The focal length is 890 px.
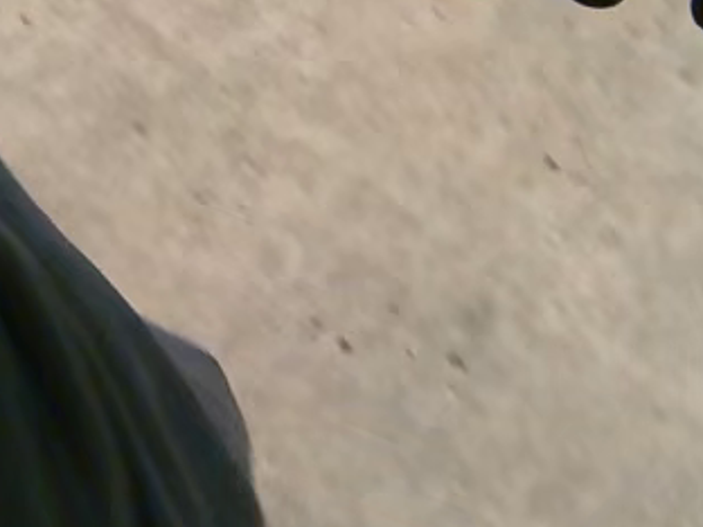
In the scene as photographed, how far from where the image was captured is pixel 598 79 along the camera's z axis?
594 millimetres

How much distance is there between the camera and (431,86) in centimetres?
58.4

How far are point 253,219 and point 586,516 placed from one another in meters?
0.296

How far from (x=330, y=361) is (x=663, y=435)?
229 mm

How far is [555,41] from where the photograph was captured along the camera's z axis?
592mm

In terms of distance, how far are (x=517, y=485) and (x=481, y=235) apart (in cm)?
16.7

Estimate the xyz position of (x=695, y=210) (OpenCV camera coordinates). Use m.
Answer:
(0.227, -0.035, 0.598)

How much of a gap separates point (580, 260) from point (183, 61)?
288 mm

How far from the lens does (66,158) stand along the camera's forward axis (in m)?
0.564

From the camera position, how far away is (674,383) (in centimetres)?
59.5

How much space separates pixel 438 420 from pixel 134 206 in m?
0.241

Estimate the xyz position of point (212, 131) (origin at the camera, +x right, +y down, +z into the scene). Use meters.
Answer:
(-0.089, -0.084, 0.572)

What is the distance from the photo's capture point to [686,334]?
0.596 meters

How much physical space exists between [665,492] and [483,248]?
0.205m

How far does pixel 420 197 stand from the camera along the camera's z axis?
0.583m

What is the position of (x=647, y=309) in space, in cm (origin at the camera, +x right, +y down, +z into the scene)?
(19.6, 3.1, 59.4)

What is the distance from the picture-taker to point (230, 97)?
1.881 ft

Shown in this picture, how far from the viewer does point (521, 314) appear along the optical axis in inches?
23.13
